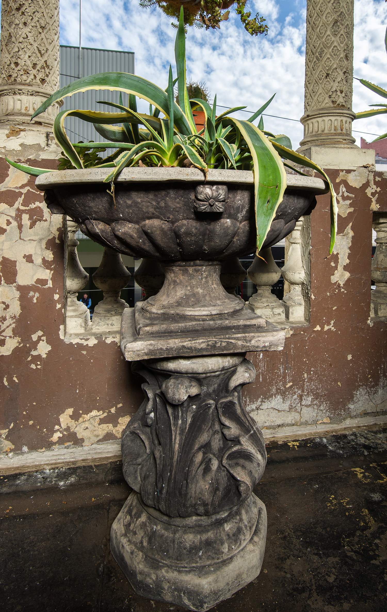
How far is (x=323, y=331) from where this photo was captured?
215 cm

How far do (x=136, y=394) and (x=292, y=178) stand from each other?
1347 mm

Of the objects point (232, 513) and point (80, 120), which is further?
point (80, 120)

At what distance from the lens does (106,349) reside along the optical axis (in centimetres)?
190

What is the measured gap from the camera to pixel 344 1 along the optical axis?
2.10 meters

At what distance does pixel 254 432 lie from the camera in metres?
1.34

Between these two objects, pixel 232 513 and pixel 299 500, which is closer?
pixel 232 513

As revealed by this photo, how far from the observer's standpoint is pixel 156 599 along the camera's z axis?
1.23 m

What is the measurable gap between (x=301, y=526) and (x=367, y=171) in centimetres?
181

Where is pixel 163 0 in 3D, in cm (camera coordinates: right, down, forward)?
(-33, -338, 419)

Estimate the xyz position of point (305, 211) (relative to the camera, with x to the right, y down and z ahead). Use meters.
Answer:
(0.38, -0.32, 1.28)

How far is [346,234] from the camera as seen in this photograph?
2117 mm

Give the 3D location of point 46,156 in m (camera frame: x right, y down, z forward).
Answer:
(-0.67, -0.68, 1.73)

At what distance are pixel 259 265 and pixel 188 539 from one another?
139 centimetres

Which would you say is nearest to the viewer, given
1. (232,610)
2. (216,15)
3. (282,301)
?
(232,610)

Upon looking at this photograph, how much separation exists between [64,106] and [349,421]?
10376 mm

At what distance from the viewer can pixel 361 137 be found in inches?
390

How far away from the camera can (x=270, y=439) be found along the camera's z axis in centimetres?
214

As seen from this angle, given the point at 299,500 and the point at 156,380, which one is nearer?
the point at 156,380

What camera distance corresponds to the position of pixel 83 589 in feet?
4.12

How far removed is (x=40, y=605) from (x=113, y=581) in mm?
231

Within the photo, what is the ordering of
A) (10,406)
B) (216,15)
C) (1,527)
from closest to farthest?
(1,527), (10,406), (216,15)

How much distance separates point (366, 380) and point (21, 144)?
2.23 m
